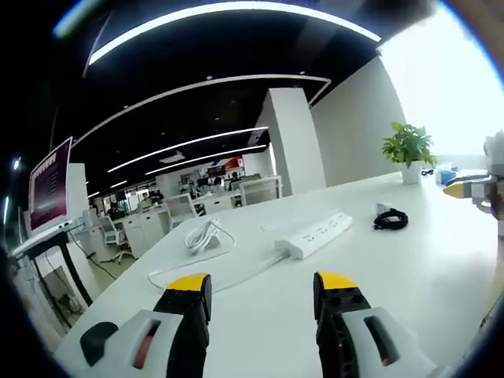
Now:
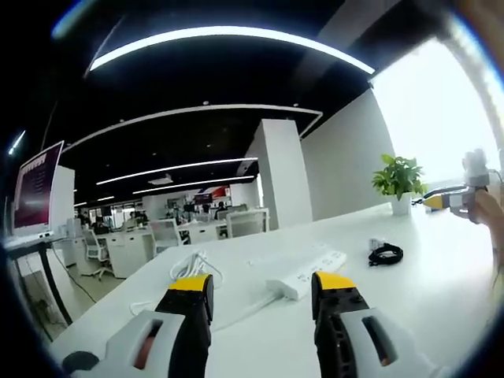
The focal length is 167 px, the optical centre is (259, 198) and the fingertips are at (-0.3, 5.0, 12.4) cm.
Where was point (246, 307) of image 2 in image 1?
[254, 266]
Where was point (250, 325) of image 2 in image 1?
[256, 283]
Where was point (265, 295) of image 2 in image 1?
[273, 255]
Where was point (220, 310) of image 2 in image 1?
[230, 272]
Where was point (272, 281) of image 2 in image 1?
[279, 241]
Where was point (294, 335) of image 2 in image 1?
[297, 294]
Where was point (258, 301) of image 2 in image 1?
[266, 260]
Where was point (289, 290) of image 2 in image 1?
[295, 250]
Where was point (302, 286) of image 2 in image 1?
[307, 245]
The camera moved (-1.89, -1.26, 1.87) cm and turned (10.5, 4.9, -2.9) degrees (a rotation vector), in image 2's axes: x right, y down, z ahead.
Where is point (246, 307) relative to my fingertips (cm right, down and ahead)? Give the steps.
Same point in image 1: (254, 266)
Lens distortion: too large to triangulate
Depth by eye ~ 26.1 cm
Right of the camera ~ -2.5 cm
Down from the camera ~ 20.1 cm
Offset = (right, down, depth) - fingertips = (-2.5, 20.1, 26.1) - (-0.3, 5.0, 12.4) = (-2.2, 15.1, 13.7) cm
Between the fingers? no
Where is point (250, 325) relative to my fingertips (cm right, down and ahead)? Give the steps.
Same point in image 1: (256, 283)
Lens distortion: too large to triangulate
Depth by eye ~ 20.5 cm
Right of the camera ~ -1.5 cm
Down from the camera ~ 19.8 cm
Offset = (right, down, depth) - fingertips = (-1.5, 19.8, 20.5) - (-0.3, 5.0, 12.4) = (-1.2, 14.8, 8.1) cm
Between the fingers? no
